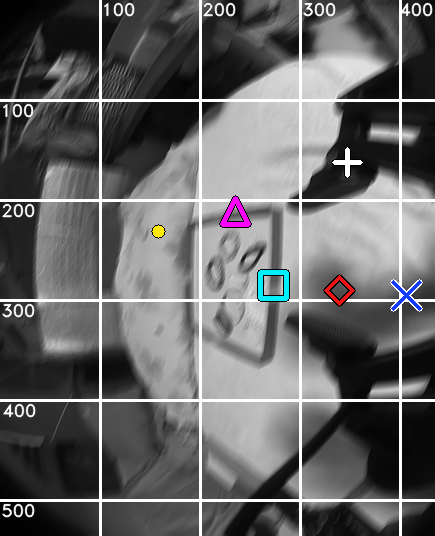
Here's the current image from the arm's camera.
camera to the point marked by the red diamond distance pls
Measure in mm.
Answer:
257
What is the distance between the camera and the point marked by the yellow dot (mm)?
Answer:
501
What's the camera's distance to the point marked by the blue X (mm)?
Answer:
188
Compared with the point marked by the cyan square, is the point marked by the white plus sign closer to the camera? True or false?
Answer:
True.
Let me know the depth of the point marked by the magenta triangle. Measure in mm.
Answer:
374
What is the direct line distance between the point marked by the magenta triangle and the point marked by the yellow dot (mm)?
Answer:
236
